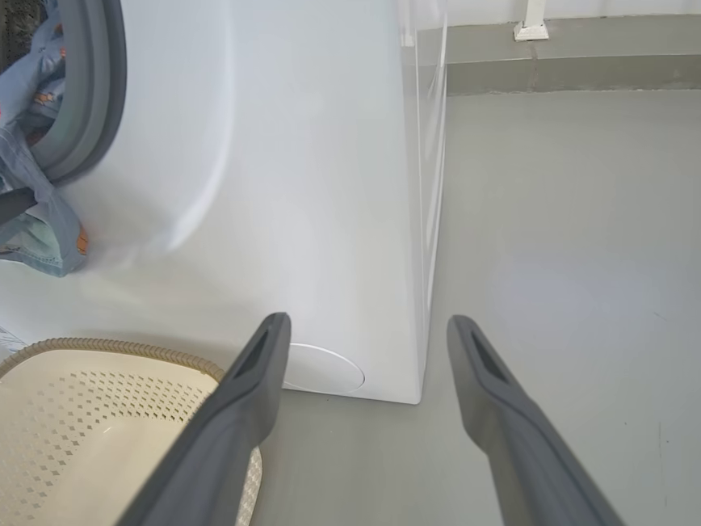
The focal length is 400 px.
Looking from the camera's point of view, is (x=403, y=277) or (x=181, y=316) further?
(x=181, y=316)

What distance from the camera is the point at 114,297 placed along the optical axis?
344 mm

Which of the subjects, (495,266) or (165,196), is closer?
(165,196)

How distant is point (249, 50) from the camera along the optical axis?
0.16 meters

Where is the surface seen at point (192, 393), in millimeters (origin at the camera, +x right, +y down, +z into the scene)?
(-146, 121, 364)

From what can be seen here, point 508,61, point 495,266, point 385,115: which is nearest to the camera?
point 385,115

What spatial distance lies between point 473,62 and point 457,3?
17.9cm

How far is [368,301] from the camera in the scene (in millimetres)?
275

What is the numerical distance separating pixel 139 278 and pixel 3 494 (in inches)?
11.34

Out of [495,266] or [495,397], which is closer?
[495,397]

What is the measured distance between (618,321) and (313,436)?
1.209ft

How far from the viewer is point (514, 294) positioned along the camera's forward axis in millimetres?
492

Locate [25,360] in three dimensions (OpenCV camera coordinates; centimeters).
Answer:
(-32.4, 9.8, 38.5)

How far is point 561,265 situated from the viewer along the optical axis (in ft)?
1.68

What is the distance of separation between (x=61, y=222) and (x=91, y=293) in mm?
87

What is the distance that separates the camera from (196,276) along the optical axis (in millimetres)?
293

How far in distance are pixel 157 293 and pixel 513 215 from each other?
1.617 feet

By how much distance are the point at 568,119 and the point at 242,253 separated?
0.74 metres

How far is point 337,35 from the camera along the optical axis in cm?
15.4

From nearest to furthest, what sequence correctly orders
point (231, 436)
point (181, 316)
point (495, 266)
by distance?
point (231, 436) → point (181, 316) → point (495, 266)

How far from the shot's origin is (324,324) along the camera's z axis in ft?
1.01

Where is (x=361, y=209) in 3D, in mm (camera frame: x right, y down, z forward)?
(7, -29, 216)

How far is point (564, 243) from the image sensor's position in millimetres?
538
